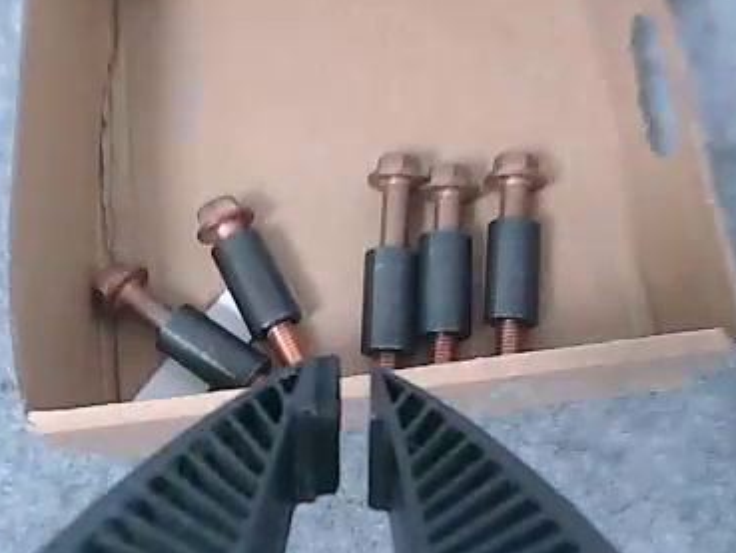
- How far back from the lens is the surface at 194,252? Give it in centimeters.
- About 32.1 cm.
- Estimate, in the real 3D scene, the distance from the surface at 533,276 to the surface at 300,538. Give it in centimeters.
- About 11.3 cm.
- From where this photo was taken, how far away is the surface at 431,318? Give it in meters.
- About 0.295 m.
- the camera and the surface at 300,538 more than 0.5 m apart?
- Nope.
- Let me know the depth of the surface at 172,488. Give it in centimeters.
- About 10.4 cm.
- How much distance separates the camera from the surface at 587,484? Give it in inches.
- About 11.3 in.
